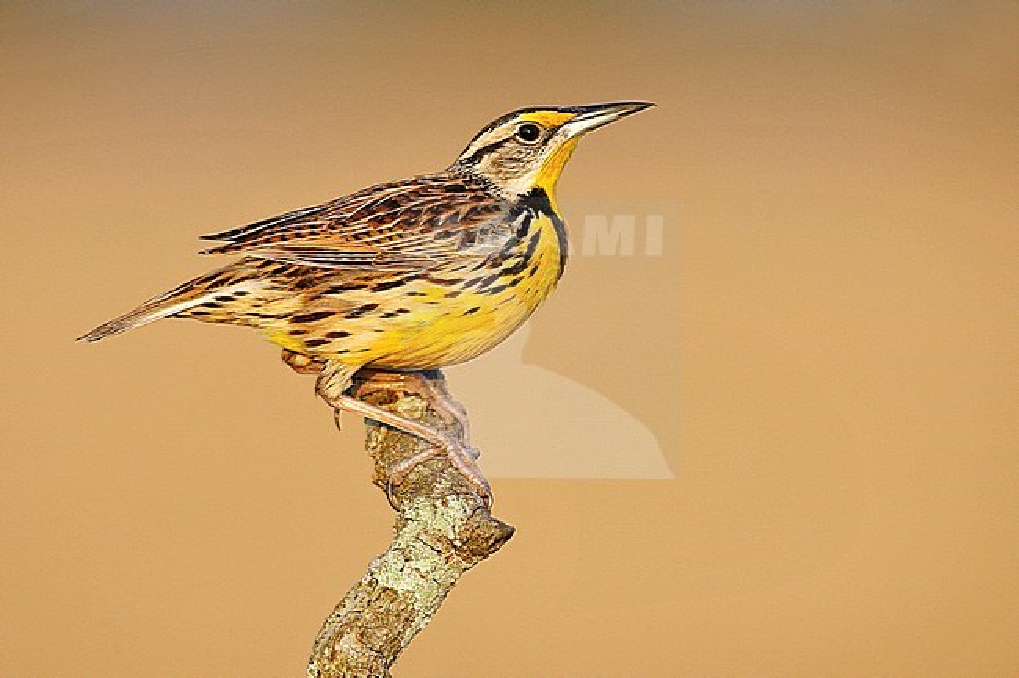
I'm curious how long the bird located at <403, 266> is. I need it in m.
Roughly 0.228 meters.
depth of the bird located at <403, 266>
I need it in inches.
The camera is 29.7 inches from the bird located at <403, 266>.
